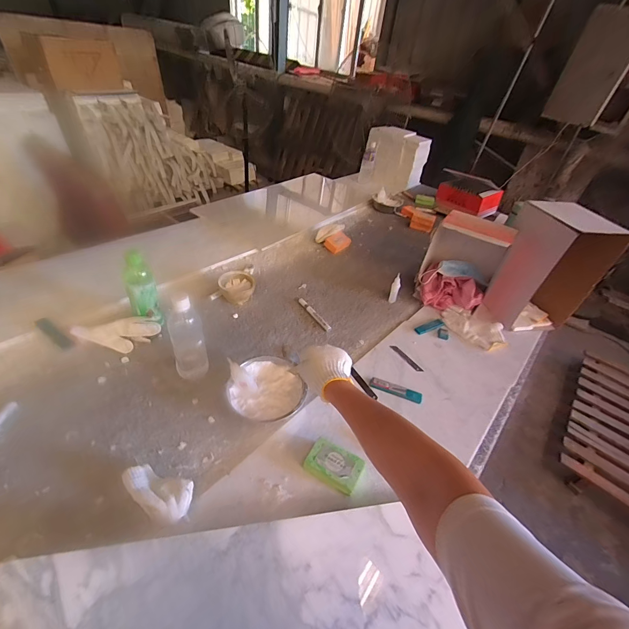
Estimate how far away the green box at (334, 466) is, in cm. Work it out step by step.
Endpoints: (308, 452), (359, 479)
Real size ≈ 10.0 cm
Size in the image = √((359 - 308)² + (479 - 452)²) = 58 px
Focal length ≈ 320 px
Distance = focal length · real size / size in the image = 320 · 10.0 / 58 = 55.2 cm
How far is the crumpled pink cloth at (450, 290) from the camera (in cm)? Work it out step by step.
Endpoints: (419, 285), (481, 300)
Real size ≈ 19.4 cm
Size in the image = √((481 - 419)² + (300 - 285)²) = 64 px
Distance = focal length · real size / size in the image = 320 · 19.4 / 64 = 97.0 cm
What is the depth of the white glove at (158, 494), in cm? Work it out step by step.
Endpoints: (121, 477), (191, 502)
Real size ≈ 11.5 cm
Size in the image = √((191 - 121)² + (502 - 477)²) = 74 px
Distance = focal length · real size / size in the image = 320 · 11.5 / 74 = 49.7 cm
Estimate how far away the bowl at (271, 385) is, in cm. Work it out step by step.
Endpoints: (225, 390), (307, 390)
Real size ≈ 16.5 cm
Size in the image = 307 - 225 = 82 px
Distance = focal length · real size / size in the image = 320 · 16.5 / 82 = 64.4 cm
